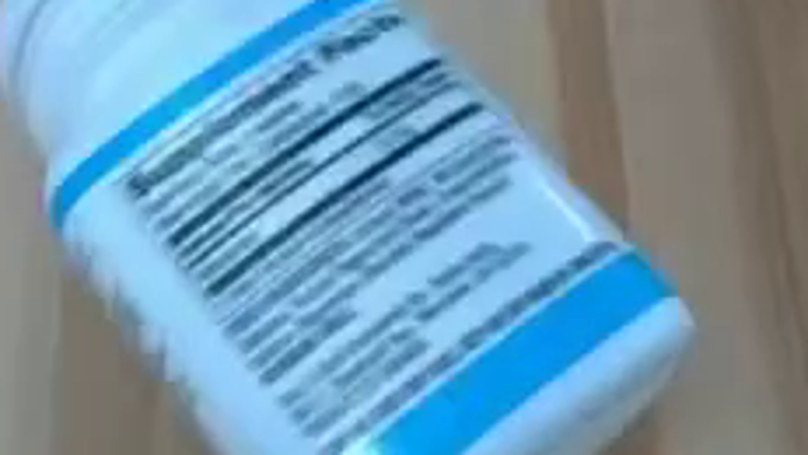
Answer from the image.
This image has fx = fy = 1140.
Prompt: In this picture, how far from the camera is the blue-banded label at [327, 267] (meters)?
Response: Roughly 0.113 meters from the viewpoint.

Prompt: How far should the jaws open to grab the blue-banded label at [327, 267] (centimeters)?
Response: roughly 4.6 centimeters

